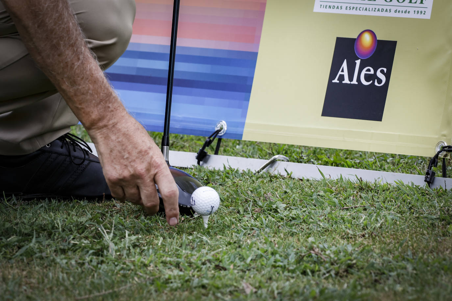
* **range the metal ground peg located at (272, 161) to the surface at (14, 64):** 21 inches
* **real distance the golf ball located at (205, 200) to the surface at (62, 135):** 12 inches
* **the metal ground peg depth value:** 41 inches
